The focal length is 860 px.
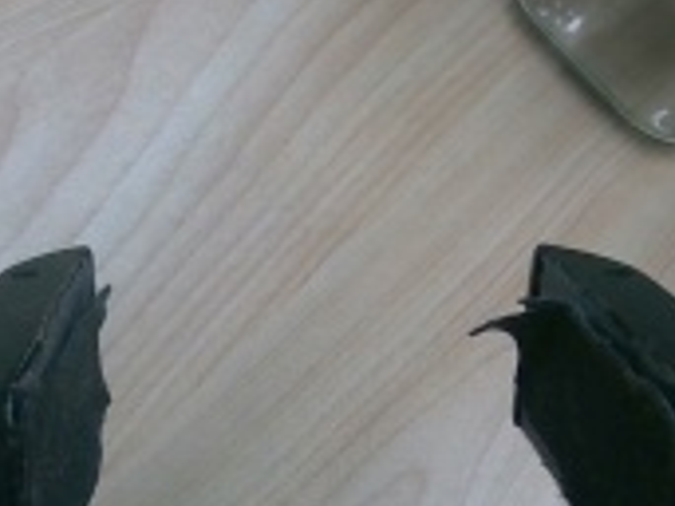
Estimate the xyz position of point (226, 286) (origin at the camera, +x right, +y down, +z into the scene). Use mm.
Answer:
(-26, 8, 195)

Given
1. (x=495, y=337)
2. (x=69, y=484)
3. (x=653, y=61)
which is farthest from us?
(x=653, y=61)

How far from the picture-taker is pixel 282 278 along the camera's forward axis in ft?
0.655

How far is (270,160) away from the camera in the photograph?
21.4cm

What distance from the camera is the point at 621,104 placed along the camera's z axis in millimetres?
248

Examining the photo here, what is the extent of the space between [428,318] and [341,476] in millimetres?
45

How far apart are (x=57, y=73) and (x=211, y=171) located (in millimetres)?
46

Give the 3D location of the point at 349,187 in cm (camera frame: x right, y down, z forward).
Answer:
(0.2, -1.6, 21.6)

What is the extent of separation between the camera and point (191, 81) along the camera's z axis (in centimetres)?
21.9

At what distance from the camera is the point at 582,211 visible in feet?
0.762

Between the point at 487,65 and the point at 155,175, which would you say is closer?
the point at 155,175

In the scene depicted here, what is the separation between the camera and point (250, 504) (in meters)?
0.173

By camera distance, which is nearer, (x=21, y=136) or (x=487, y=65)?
(x=21, y=136)

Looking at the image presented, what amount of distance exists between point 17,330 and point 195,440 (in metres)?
0.097

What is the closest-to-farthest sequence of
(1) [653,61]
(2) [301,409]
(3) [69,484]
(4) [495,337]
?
(3) [69,484] < (2) [301,409] < (4) [495,337] < (1) [653,61]

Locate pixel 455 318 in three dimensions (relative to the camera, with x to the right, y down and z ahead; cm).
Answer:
(2.7, 1.6, 20.7)

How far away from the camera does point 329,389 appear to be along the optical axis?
19.0cm

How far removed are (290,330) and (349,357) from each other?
1.5 centimetres

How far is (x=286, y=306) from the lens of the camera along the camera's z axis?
19.6cm

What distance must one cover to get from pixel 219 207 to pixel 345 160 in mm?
36

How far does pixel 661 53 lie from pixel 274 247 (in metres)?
0.119

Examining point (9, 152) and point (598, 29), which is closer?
point (9, 152)

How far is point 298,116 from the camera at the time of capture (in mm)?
222
